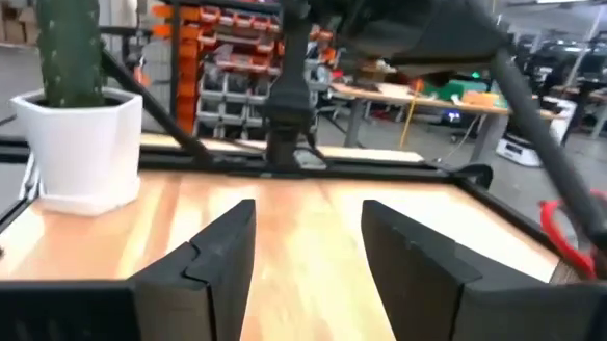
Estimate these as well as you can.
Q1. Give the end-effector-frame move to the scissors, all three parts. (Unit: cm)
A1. 23.9 to the right, 11.8 down, 13.1 forward

